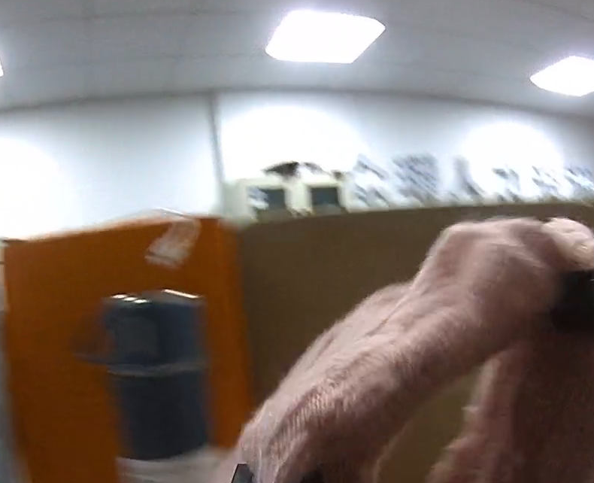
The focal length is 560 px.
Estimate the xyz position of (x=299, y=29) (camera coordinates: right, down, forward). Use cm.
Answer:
(2.1, -137.0, 345.6)

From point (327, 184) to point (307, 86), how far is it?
0.940 meters

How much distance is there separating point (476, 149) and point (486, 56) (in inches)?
39.30

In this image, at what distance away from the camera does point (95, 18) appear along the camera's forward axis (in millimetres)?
2879

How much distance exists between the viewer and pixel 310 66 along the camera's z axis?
4.037 m

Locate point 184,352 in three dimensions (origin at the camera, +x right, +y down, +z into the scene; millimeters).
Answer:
(-72, 69, 348)

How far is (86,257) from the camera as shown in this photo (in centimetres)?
40.6

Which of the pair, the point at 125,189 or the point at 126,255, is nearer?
the point at 126,255

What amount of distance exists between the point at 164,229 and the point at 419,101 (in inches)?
181.54

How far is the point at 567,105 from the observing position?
5045mm

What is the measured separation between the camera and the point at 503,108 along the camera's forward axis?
4.962 m

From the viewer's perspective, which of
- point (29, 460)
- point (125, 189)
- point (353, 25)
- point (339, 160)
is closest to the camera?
point (29, 460)

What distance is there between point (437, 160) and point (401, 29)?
1.418 m

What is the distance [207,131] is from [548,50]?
104.96 inches

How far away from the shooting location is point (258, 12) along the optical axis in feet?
10.389

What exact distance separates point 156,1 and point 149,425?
2.990m

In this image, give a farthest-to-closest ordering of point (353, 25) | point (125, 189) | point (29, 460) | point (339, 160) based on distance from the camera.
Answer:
point (339, 160) > point (125, 189) > point (353, 25) > point (29, 460)

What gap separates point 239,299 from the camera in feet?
1.458

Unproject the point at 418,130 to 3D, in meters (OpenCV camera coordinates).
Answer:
(1.018, -0.959, 4.657)

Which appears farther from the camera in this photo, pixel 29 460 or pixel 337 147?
pixel 337 147

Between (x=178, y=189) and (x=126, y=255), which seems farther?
(x=178, y=189)

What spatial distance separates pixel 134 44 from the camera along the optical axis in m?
3.302

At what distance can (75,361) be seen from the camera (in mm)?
395
